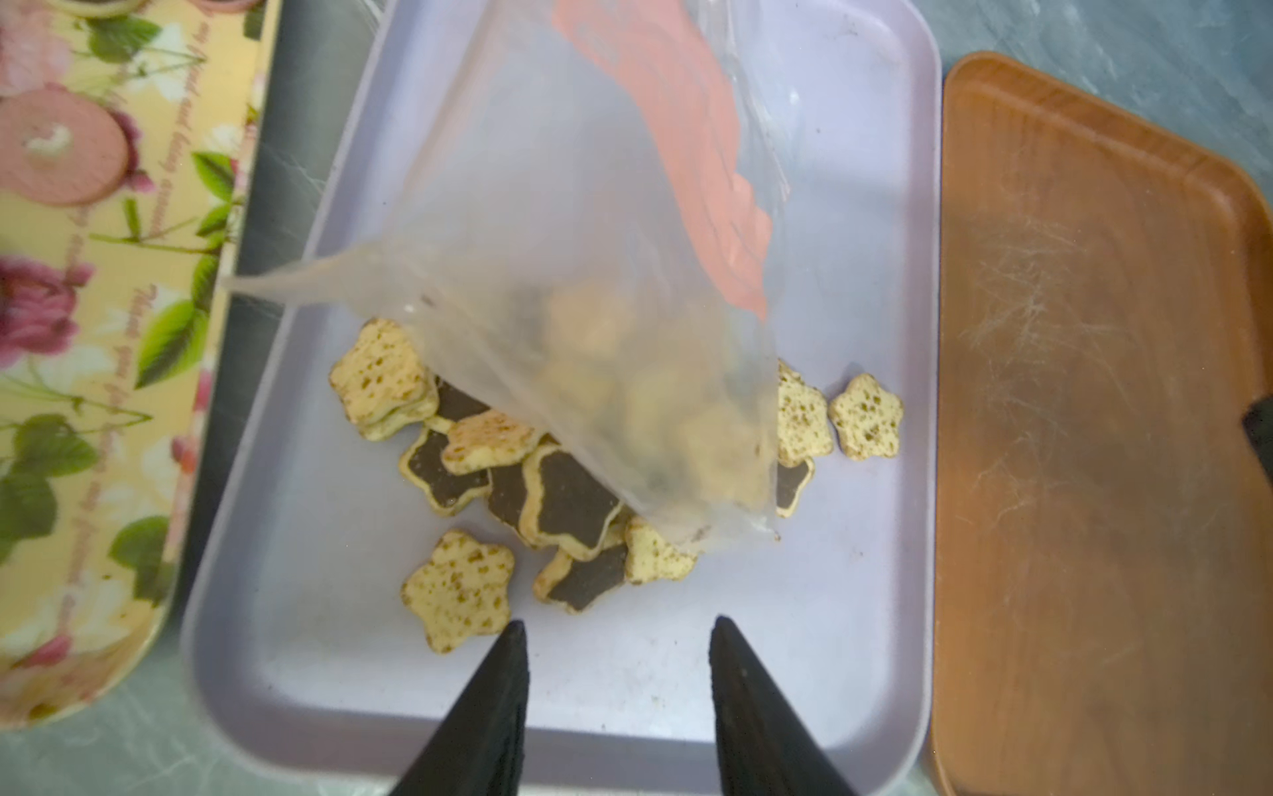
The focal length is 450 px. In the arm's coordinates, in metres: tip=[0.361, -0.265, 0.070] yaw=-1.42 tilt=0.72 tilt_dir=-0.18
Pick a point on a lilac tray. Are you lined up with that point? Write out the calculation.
Lilac tray: pixel (296, 655)
Spot straight below the gripper: (589, 601)
Gap right in the image ≈ -0.078 m
Gap up in the image ≈ -0.011 m
Image right, in the arm's axes = (cos(yaw), sin(yaw)) = (cos(-1.42), sin(-1.42)) = (0.150, -0.989)
Image up, in the arm's axes = (-sin(yaw), cos(yaw)) = (0.989, 0.150)
Move = gap right × image right + gap up × image up = -0.078 × (0.150, -0.989) + (-0.011) × (0.989, 0.150) = (-0.023, 0.075) m
Goal = tip + move = (0.361, -0.265) + (-0.023, 0.075) = (0.338, -0.190) m
Length of the move = √((-0.023)² + 0.075²) = 0.078 m
Lined up (within 0.02 m)? 0.078 ≥ 0.02, so no
